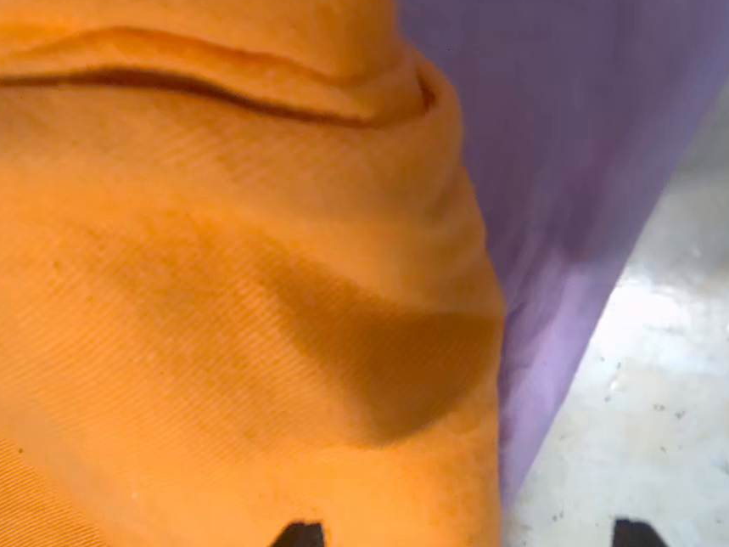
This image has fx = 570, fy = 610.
Question: How far does the camera sit from the surface at <192, 496>? Round it.
Answer: 14 centimeters

Question: What distance separates the surface at <120, 184> from the camera? Round it.
Answer: 9 centimeters

Question: From this vantage point, how far off is the surface at <509, 498>? Round it.
Answer: 17 centimeters

Question: How far from the camera would you say the surface at <101, 331> is? Round it.
Answer: 11 centimeters

Question: I'd like the distance from the camera to the surface at <529, 489>. Round it.
Answer: 16 centimeters

Question: Can you estimate how far the surface at <192, 496> is from the surface at <400, 539>? Round it.
Answer: 5 centimeters

Question: Let me check the distance from the surface at <101, 331> to the surface at <527, 358>. Round it.
Answer: 10 centimeters

